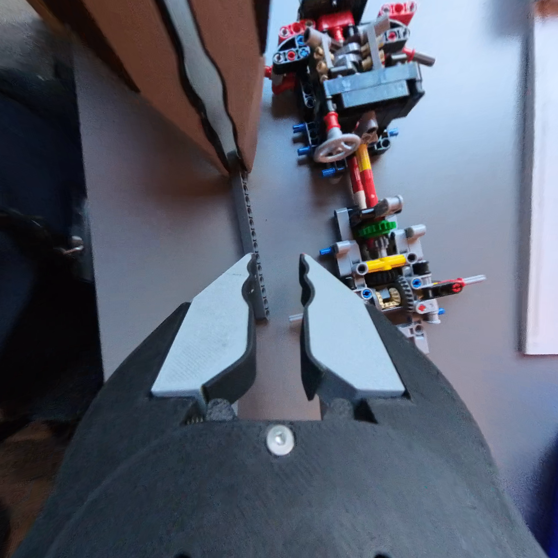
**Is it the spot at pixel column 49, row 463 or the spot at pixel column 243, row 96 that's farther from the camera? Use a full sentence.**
From the camera's viewpoint, the farther of the spot at pixel column 49, row 463 and the spot at pixel column 243, row 96 is the spot at pixel column 49, row 463.

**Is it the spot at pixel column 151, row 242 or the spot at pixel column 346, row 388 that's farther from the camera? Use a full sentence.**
From the camera's viewpoint, the farther of the spot at pixel column 151, row 242 and the spot at pixel column 346, row 388 is the spot at pixel column 151, row 242.

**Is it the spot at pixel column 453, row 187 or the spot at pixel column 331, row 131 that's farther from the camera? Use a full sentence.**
From the camera's viewpoint, the farther of the spot at pixel column 453, row 187 and the spot at pixel column 331, row 131 is the spot at pixel column 453, row 187.

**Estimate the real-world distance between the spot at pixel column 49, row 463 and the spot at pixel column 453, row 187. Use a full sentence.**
The vector from the spot at pixel column 49, row 463 to the spot at pixel column 453, row 187 has a length of 136 cm.

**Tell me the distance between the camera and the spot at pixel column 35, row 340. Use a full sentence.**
The distance between the lens and the spot at pixel column 35, row 340 is 20 cm.

